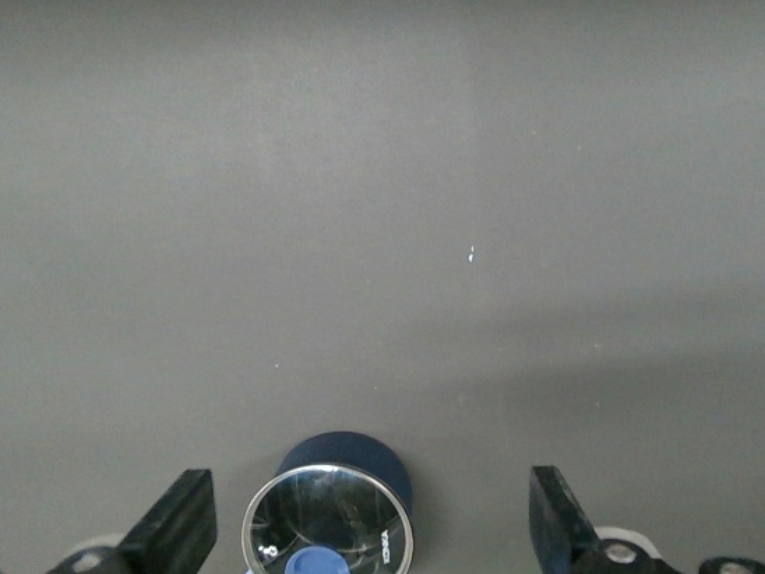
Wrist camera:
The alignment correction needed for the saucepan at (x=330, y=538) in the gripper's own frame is 6.8 cm to the left and 20.9 cm down.
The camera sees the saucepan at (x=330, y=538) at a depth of 53.6 cm.
